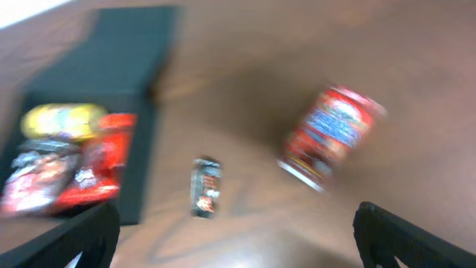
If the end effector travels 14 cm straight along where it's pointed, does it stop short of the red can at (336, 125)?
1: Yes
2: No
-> 1
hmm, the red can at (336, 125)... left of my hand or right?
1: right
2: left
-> 1
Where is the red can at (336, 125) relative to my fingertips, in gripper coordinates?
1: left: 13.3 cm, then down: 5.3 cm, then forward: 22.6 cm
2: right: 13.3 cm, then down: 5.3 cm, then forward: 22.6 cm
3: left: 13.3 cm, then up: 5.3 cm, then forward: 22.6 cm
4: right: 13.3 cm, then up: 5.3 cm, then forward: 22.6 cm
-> 2
